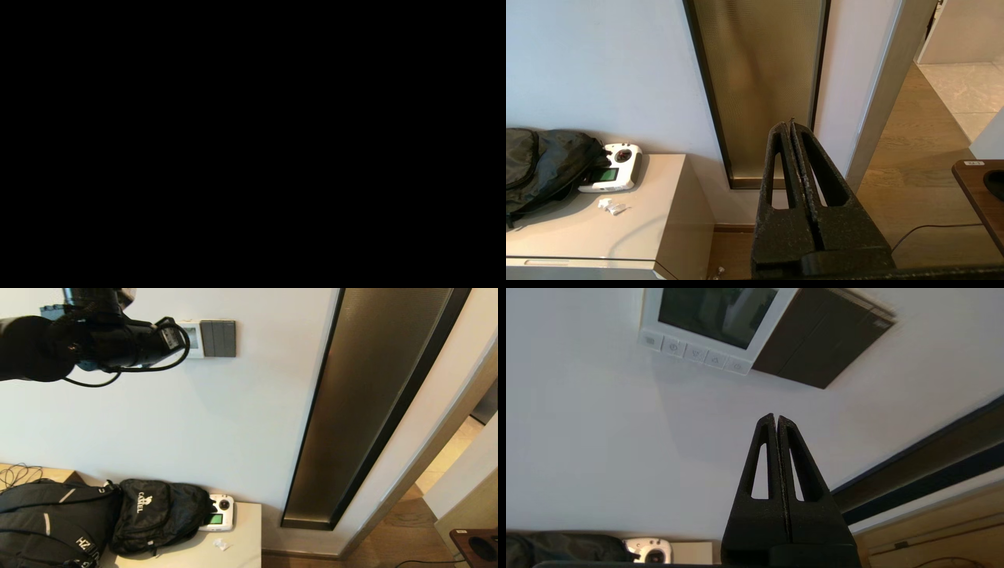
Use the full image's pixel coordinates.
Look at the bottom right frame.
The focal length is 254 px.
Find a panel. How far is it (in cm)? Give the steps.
Position in the image: (654, 311)
Edges: (640, 331), (772, 331)
Span in pixels = 772 - 640 = 132 px
Physical span ~ 9.1 cm
Depth = focal length * physical span / span in pixels = 254 * 9.1 / 132 = 17.5 cm
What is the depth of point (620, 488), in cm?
40.8
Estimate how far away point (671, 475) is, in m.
0.39
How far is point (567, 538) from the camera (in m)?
0.55
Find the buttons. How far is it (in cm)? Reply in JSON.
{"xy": [694, 353], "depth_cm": 19.0}
